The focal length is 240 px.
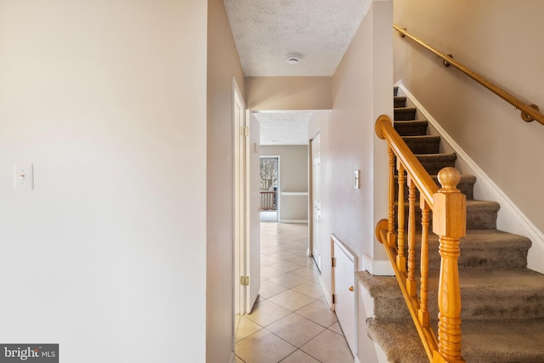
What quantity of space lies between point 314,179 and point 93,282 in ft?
10.8

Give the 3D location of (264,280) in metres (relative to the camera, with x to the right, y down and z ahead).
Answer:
(-0.10, 1.37, 3.26)

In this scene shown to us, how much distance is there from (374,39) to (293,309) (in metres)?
2.50

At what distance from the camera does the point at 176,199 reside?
1.10m

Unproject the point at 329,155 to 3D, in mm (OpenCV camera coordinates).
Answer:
(648, -288, 2658)

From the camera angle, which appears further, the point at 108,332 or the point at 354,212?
the point at 354,212

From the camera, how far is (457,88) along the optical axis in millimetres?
2070

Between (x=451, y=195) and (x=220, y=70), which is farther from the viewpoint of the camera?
(x=220, y=70)

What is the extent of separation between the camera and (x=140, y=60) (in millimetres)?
1104

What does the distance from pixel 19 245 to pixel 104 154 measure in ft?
1.97

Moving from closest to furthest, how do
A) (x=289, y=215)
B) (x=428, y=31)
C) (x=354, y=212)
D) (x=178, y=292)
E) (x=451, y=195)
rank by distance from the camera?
(x=451, y=195)
(x=178, y=292)
(x=354, y=212)
(x=428, y=31)
(x=289, y=215)

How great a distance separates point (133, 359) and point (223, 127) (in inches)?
50.1

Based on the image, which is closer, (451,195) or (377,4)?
(451,195)

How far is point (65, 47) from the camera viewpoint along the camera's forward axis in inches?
43.9

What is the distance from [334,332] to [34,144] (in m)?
2.48

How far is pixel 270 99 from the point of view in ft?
8.26

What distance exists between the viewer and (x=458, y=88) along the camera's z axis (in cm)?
206

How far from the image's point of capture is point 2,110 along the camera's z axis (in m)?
1.12

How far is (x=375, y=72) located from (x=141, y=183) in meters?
1.45

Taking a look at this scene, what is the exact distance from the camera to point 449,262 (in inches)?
30.9

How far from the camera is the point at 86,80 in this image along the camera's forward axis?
44.0 inches

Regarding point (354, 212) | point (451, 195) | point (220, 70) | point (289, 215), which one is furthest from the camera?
point (289, 215)

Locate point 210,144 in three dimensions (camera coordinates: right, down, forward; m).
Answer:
(-0.31, -0.18, 1.17)
